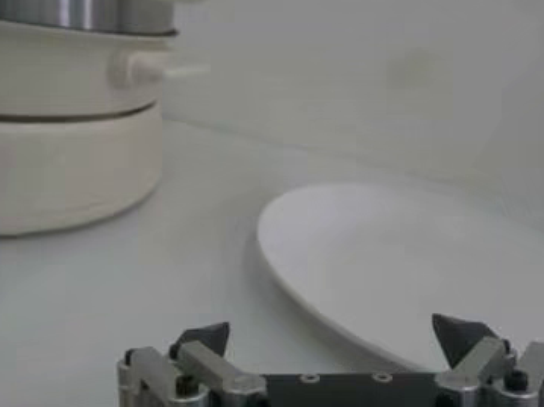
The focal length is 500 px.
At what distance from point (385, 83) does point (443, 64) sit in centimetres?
8.1

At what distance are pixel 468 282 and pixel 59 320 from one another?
0.313 meters

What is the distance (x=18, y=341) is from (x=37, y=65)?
168mm

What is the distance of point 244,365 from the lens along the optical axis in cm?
28.9

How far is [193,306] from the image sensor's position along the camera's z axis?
33.1 cm

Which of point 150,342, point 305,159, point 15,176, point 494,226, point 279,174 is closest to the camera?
point 150,342

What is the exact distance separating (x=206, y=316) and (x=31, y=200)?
0.147 meters

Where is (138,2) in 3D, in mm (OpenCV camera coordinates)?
(-93, -142, 361)

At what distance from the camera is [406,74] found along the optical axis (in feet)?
2.216

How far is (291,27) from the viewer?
0.685m

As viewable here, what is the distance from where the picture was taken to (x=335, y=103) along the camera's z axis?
70.6 cm

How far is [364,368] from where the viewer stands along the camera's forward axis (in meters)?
0.295

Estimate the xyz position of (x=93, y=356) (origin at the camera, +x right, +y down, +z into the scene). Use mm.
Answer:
(-96, 83, 275)

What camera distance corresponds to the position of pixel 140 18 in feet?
1.214

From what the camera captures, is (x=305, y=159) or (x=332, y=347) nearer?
(x=332, y=347)

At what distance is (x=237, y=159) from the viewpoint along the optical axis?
2.071 feet

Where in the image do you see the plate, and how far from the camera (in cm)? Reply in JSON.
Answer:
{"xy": [459, 274], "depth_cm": 42.5}

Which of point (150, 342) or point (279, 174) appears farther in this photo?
point (279, 174)
